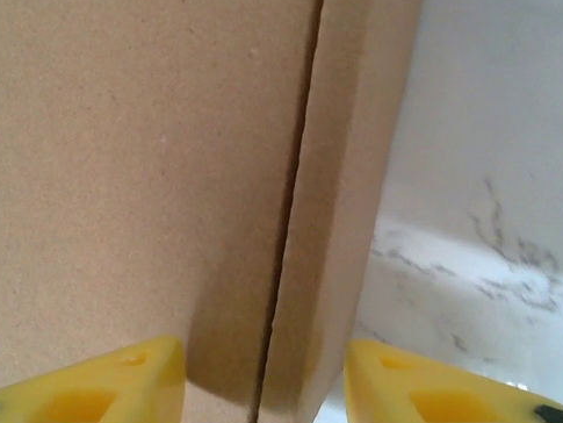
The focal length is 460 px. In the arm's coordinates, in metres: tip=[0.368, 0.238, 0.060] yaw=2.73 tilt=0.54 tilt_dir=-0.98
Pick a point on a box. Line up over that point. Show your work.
Box: at (148, 92)
Where the gripper would land: (265, 360)
Error right in the image ≈ -0.022 m
Error up in the image ≈ 0.054 m
Image right, in the arm's axes = (cos(yaw), sin(yaw)) = (cos(2.73), sin(2.73)) = (-0.916, 0.400)
Image up, in the arm's axes = (-sin(yaw), cos(yaw)) = (-0.400, -0.916)
Move = error right × image right + error up × image up = -0.022 × (-0.916, 0.400) + 0.054 × (-0.400, -0.916) = (-0.001, -0.058) m
Target = tip + move = (0.368, 0.238) + (-0.001, -0.058) = (0.367, 0.180) m
Distance to move = √((-0.001)² + (-0.058)²) = 0.058 m
Lined up already (within 0.02 m)? 0.058 ≥ 0.02, so no
